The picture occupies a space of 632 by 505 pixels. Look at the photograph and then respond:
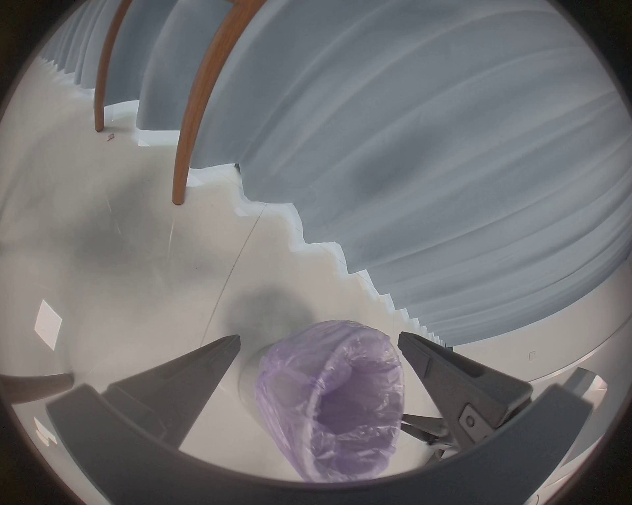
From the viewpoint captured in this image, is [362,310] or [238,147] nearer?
[238,147]

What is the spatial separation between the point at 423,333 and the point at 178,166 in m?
1.531

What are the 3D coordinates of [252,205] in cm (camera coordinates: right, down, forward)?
(-17.8, -13.6, 45.6)

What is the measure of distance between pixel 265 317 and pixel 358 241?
15.02 inches

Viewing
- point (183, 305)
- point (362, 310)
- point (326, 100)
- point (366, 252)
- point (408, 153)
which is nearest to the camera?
point (326, 100)

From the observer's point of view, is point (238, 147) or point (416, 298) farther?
point (416, 298)

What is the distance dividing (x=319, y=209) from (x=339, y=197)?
2.73 inches

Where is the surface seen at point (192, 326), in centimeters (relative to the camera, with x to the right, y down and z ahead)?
(-23.0, 13.6, 26.0)

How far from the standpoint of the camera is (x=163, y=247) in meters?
0.265

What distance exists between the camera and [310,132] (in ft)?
0.845

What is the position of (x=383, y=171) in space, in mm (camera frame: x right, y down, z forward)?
(147, -179, 336)

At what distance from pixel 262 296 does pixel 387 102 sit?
1.564 ft

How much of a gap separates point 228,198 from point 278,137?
0.208 meters

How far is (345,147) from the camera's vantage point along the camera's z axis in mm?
333

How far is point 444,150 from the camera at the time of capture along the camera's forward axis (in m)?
0.242

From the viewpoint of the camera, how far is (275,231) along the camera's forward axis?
0.481 metres

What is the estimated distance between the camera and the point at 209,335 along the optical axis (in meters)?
0.274

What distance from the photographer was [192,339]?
0.250 meters

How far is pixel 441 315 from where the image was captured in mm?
877

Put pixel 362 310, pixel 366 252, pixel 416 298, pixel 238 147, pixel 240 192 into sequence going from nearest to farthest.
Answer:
pixel 238 147, pixel 240 192, pixel 366 252, pixel 362 310, pixel 416 298

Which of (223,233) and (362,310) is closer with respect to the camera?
(223,233)

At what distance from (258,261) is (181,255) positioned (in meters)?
0.179

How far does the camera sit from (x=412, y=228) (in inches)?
17.92
